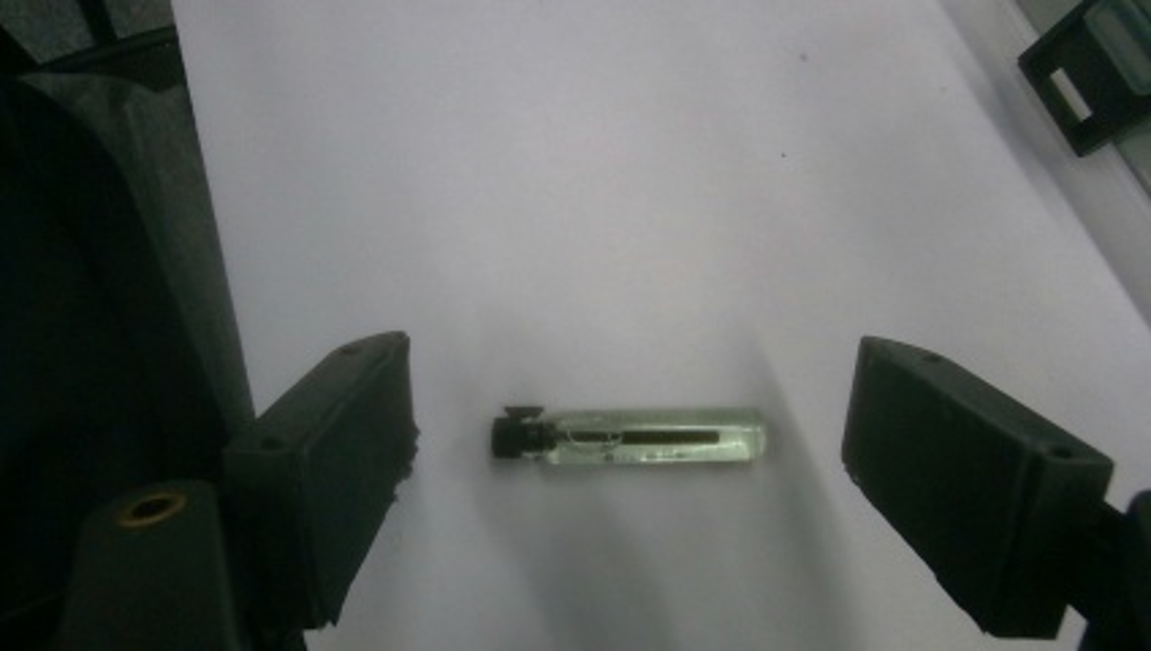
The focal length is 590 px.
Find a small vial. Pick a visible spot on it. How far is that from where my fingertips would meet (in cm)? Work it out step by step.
Where the fingertips would meet: pixel (621, 359), depth ≈ 11.2 cm
Small vial: pixel (652, 435), depth ≈ 11.4 cm
Ahead = object depth − fingertip depth = 11.4 − 11.2 = 0.2 cm
Right of the fingertips ≈ 0.6 cm
Down from the fingertips ≈ 1.5 cm
Straight-line distance = √(ahead² + right² + down²) = √(0.2² + 0.6² + 1.5²) = 1.6 cm
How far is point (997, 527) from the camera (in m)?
0.064
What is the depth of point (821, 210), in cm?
13.0
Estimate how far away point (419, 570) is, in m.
0.113
